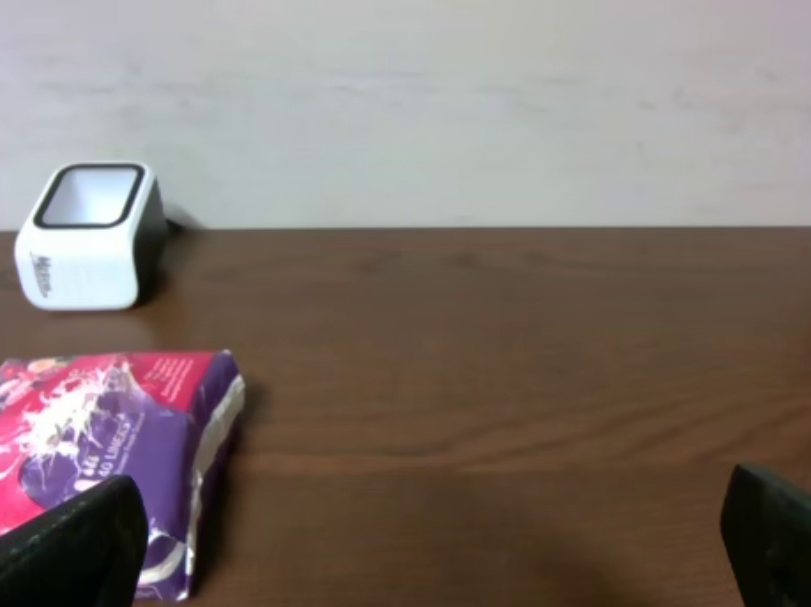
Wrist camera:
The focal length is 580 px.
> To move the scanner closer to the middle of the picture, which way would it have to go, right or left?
Right.
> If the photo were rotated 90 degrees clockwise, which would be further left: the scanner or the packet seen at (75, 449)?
The packet.
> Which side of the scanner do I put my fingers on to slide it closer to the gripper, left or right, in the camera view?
Left.
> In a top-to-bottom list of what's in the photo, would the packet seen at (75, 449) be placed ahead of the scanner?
No.
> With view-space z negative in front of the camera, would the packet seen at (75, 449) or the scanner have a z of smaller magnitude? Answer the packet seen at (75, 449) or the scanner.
The packet.
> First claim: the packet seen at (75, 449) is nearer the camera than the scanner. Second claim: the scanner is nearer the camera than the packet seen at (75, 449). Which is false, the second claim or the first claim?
The second claim.
